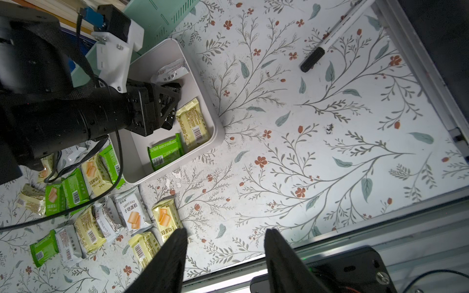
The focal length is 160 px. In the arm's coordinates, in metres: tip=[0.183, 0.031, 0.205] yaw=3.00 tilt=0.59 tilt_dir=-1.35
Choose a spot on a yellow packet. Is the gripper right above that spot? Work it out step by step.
Yellow packet: pixel (192, 124)
Where the gripper would land: (254, 184)
Offset right in the image ≈ -0.111 m
Offset up in the image ≈ 0.100 m
Image right, in the arm's axes = (cos(yaw), sin(yaw)) = (cos(3.00), sin(3.00)) = (-0.990, 0.141)
Image up, in the arm's axes = (-sin(yaw), cos(yaw)) = (-0.141, -0.990)
Move = offset right × image right + offset up × image up = -0.111 × (-0.990, 0.141) + 0.100 × (-0.141, -0.990) = (0.096, -0.115) m
New position = tip + move = (0.183, 0.031) + (0.096, -0.115) = (0.279, -0.084) m
Length of the move = √(0.096² + (-0.115)²) = 0.150 m
Lined up (within 0.02 m)? 0.150 ≥ 0.02, so no
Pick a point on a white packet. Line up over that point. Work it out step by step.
White packet: pixel (171, 72)
Where the gripper would land: (254, 184)
Offset right in the image ≈ -0.149 m
Offset up in the image ≈ 0.191 m
Image right, in the arm's axes = (cos(yaw), sin(yaw)) = (cos(3.00), sin(3.00)) = (-0.990, 0.141)
Image up, in the arm's axes = (-sin(yaw), cos(yaw)) = (-0.141, -0.990)
Move = offset right × image right + offset up × image up = -0.149 × (-0.990, 0.141) + 0.191 × (-0.141, -0.990) = (0.121, -0.210) m
New position = tip + move = (0.183, 0.031) + (0.121, -0.210) = (0.304, -0.179) m
Length of the move = √(0.121² + (-0.210)²) = 0.242 m
Lined up to begin with (within 0.02 m)? 0.242 ≥ 0.02, so no
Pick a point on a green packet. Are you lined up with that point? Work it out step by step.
Green packet: pixel (164, 152)
Where the gripper would land: (254, 184)
Offset right in the image ≈ -0.167 m
Offset up in the image ≈ 0.052 m
Image right, in the arm's axes = (cos(yaw), sin(yaw)) = (cos(3.00), sin(3.00)) = (-0.990, 0.141)
Image up, in the arm's axes = (-sin(yaw), cos(yaw)) = (-0.141, -0.990)
Move = offset right × image right + offset up × image up = -0.167 × (-0.990, 0.141) + 0.052 × (-0.141, -0.990) = (0.158, -0.075) m
New position = tip + move = (0.183, 0.031) + (0.158, -0.075) = (0.341, -0.044) m
Length of the move = √(0.158² + (-0.075)²) = 0.175 m
Lined up (within 0.02 m)? 0.175 ≥ 0.02, so no
